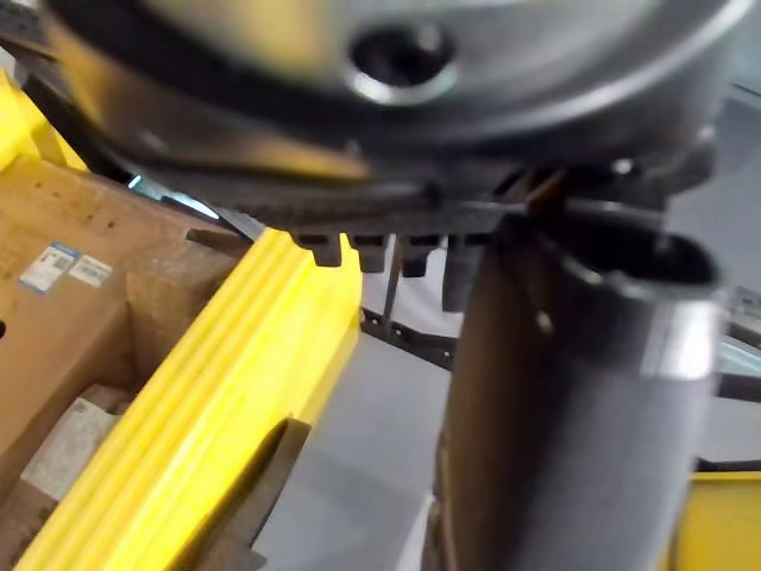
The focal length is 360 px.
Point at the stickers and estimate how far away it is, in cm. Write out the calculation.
Location: (51, 265)
Edges: (30, 287), (67, 248)
Apparent span = √((67 - 30)² + (287 - 248)²) = 54 px
True span ≈ 6.1 cm
Distance from the camera = focal length · true span / apparent span = 360 · 6.1 / 54 = 40.7 cm
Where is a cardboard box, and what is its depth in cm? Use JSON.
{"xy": [83, 345], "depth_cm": 40.5}
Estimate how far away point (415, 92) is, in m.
0.045
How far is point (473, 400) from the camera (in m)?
0.060
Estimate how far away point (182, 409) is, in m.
0.223
